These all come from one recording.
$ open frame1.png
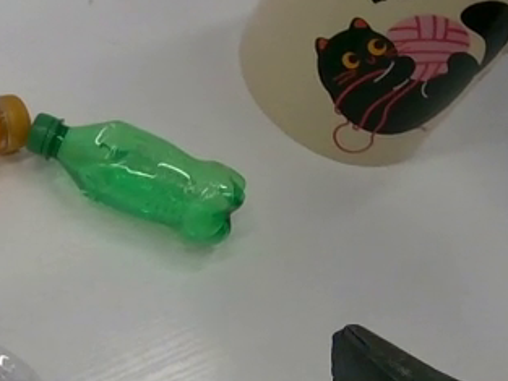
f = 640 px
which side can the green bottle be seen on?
left
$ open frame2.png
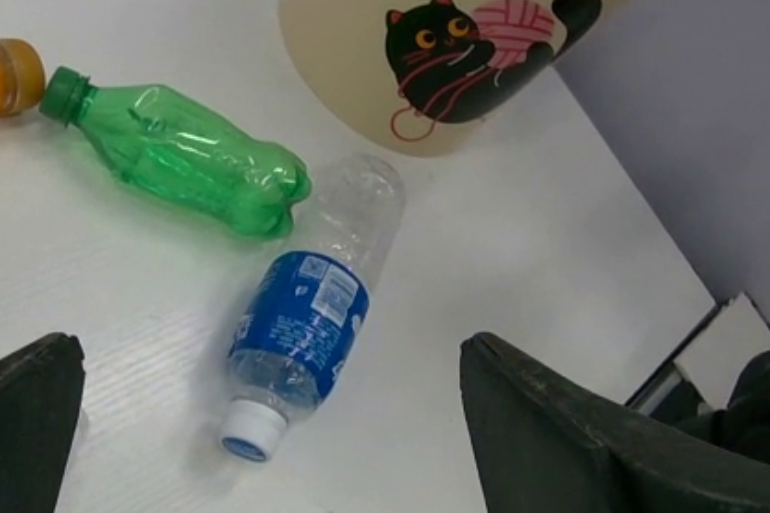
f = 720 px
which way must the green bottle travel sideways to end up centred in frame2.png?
right
